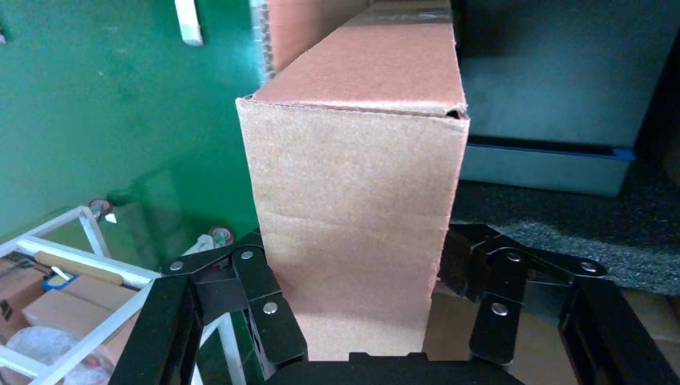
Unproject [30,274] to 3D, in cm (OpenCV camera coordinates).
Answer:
(-106.9, 26.9, 119.2)

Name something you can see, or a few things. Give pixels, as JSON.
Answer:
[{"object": "small cardboard box", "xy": [354, 177]}]

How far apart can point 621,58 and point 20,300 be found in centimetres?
159.4

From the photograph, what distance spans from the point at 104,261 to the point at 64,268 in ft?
0.515

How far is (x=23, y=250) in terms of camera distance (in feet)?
4.239

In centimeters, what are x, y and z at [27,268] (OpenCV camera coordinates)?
(-111.3, 25.4, 122.9)

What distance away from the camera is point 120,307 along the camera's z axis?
109.4cm

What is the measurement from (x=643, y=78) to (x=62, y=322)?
143.3cm

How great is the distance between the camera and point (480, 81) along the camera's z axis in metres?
0.407

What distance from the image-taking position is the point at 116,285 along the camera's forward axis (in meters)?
1.173

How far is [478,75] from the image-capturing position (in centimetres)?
40.5

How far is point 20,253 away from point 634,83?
1810 millimetres

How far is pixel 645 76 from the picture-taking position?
0.354 m

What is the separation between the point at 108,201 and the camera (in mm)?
1700

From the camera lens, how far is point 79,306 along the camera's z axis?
43.20 inches
